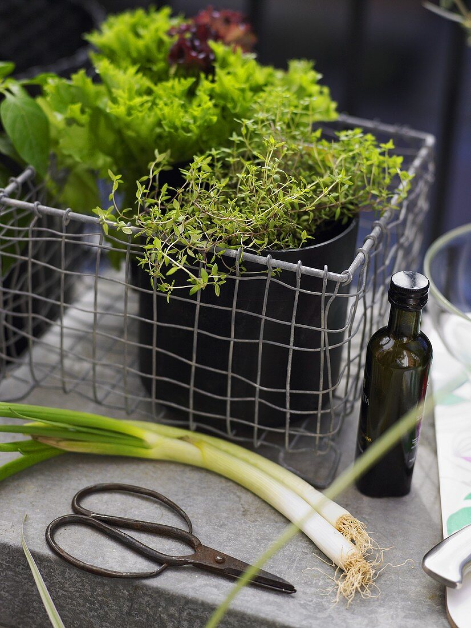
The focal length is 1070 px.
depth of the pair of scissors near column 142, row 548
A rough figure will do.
73 centimeters

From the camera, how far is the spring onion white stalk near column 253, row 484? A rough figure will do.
78 centimeters

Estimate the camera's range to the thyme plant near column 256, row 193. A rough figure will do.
75 centimeters

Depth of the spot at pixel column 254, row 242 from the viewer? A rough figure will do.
74 centimeters

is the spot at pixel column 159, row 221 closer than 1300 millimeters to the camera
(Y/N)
Y

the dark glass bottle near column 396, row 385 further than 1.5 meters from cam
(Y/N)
N

